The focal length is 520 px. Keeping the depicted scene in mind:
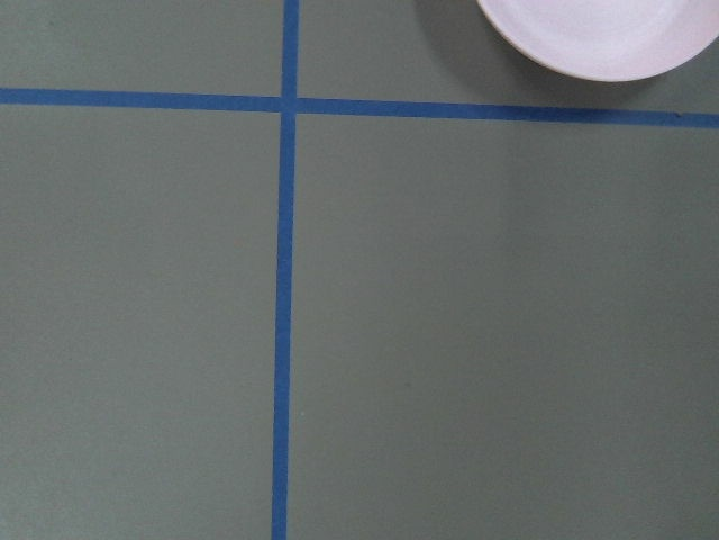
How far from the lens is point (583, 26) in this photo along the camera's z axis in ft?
1.146

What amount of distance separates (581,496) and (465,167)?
9.51 inches

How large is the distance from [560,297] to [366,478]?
0.180 m

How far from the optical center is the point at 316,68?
0.343m

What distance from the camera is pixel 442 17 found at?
1.140ft

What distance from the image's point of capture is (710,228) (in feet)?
1.191

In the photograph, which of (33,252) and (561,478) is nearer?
(33,252)

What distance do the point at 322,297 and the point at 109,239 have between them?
0.143 meters

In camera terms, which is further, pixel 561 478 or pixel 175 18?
pixel 561 478

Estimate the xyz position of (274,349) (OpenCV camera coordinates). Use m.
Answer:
(-0.056, 0.051, 0.346)

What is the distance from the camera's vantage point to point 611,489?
363mm

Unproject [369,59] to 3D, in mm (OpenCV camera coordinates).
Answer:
(6, -141, 345)

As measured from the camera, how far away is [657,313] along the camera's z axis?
36.2 cm

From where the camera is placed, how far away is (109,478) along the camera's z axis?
1.119 feet

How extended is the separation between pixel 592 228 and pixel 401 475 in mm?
213

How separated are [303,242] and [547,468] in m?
0.228

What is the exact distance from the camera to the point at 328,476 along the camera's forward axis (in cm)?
35.0

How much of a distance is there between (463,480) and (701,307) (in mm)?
206

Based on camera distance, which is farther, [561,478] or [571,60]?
[561,478]

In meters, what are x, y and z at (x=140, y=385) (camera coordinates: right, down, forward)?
(-0.143, 0.074, 0.341)

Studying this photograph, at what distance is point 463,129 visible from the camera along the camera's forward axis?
0.350 meters
